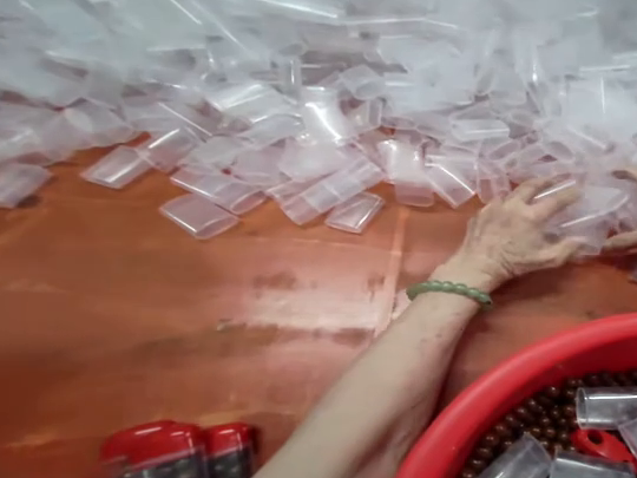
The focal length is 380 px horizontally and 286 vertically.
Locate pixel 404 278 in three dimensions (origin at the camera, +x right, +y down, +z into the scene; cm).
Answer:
(6.9, 4.6, 34.6)

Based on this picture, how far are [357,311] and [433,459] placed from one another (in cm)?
18.8

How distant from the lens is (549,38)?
37.2 cm

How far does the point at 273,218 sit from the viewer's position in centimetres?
42.2

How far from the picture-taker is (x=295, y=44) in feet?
1.503

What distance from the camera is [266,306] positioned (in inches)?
14.34

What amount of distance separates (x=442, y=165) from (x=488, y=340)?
242mm

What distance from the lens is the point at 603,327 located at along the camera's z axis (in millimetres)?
159

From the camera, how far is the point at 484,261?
27.0cm

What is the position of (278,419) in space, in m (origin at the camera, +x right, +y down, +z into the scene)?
(-0.029, 0.171, 0.303)

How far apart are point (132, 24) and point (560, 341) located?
0.544m

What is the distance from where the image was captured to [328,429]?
21.5 cm

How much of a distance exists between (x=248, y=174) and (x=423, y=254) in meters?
0.190

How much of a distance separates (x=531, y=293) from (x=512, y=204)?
109mm

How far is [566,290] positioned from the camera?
28.9 cm

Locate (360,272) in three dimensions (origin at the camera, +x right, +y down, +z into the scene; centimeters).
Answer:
(3.3, 3.9, 36.4)

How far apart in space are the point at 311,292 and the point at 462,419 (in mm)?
218

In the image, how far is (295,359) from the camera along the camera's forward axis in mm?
327
